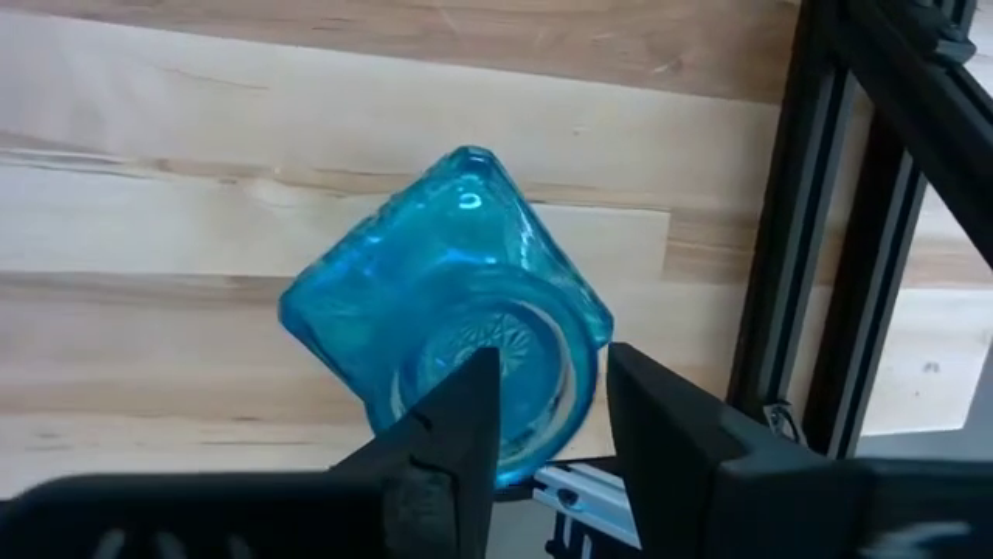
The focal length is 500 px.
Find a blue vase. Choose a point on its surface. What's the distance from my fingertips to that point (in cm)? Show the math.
Where the fingertips would meet: at (554, 365), depth: about 10.9 cm
Blue vase: at (442, 255), depth: about 11.7 cm
Forward = object depth - fingertip depth = 11.7 - 10.9 = 0.8 cm
Right of the fingertips: about -2.5 cm
Down from the fingertips: about -2.4 cm
Distance = sqrt(forward^2 + right^2 + down^2) = sqrt(0.8^2 + (-2.5)^2 + (-2.4)^2) = 3.6 cm
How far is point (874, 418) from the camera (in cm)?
30.3
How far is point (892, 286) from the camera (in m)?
0.255
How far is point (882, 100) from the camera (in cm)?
18.7
